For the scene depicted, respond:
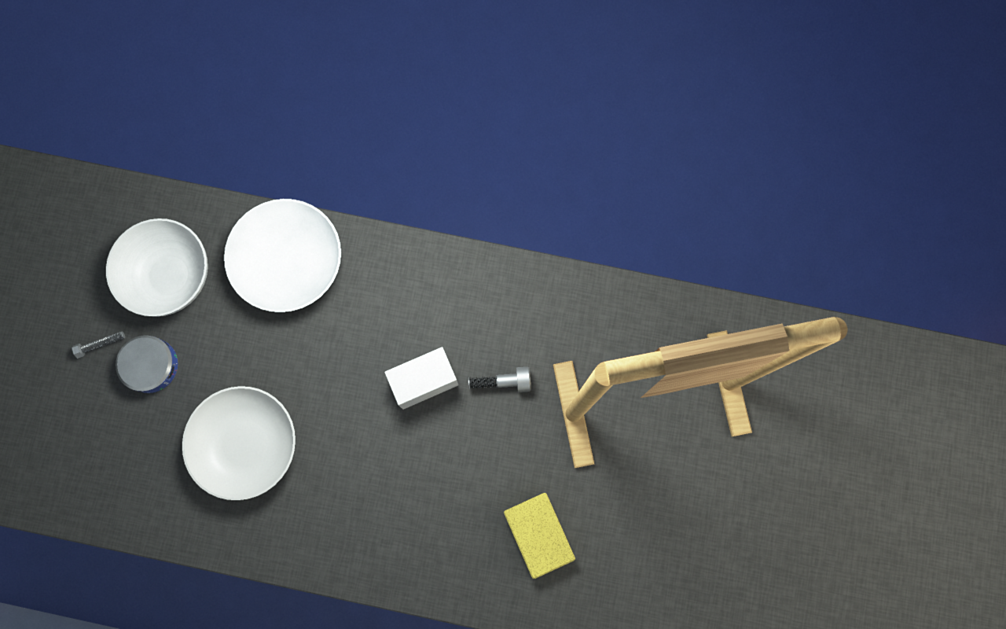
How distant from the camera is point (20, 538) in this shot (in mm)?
2061

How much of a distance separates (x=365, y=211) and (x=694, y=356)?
1.395 meters

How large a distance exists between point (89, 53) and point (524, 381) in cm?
156.9

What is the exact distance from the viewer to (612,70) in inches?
89.63

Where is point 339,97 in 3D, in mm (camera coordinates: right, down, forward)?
(-400, -528, 2263)

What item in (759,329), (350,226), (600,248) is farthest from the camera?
(600,248)

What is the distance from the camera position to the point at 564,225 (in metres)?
2.200

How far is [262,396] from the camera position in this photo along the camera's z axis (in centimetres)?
139.7

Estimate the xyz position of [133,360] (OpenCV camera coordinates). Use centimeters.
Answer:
(-55.8, 6.9, 140.1)

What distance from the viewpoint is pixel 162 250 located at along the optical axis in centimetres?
146.4

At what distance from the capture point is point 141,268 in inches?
57.38

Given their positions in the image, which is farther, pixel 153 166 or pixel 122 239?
pixel 153 166

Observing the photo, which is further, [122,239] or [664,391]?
[122,239]

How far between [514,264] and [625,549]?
0.467 m

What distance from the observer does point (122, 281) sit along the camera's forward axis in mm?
1431

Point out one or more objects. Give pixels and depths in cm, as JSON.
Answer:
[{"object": "can", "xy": [146, 364], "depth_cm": 140.0}]

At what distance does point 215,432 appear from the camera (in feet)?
4.621

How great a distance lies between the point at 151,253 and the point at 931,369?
122.9 centimetres
